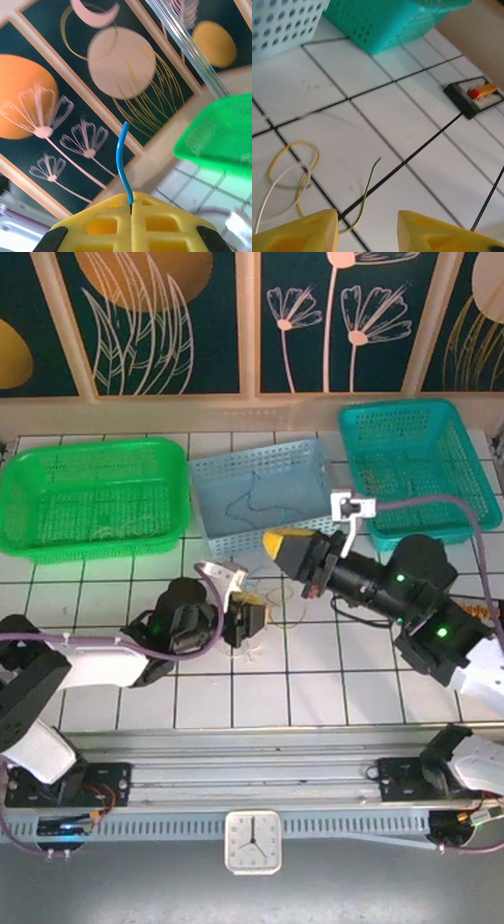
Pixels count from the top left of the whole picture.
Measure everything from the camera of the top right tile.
how much do we shift the wrist sideways to center the fingers on the small dark board at column 462, row 102
Report lengths in meters. Just the number. Use signs: + is right. 0.158
relative position of the teal basket at column 394, row 18 wrt fingertips in gripper coords
Report lengths in meters. Just the number. Use signs: + is right and down and forward. 0.035, -0.077, 0.254
How much more must the gripper move forward for its fingers to be level with the small dark board at column 462, row 102, in meters? Just the number. 0.293
